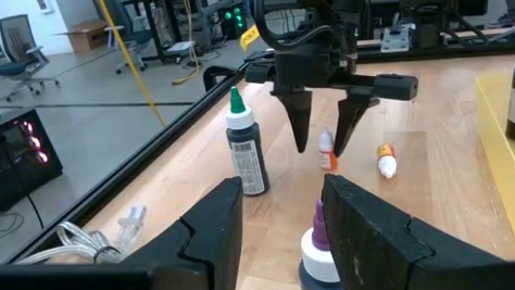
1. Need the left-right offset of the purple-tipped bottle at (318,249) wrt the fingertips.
Best guess: 33mm to the right.
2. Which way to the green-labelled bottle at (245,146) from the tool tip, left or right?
Should be left.
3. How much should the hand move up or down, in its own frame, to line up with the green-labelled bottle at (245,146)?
The gripper should go 89mm down.
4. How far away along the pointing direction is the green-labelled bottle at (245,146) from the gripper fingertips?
Roughly 233mm.
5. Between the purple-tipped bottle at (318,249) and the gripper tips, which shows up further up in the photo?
The gripper tips are further up in the photo.
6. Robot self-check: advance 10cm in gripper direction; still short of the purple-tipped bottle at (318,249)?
no
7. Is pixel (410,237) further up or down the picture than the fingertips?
In the picture, pixel (410,237) appears further down.
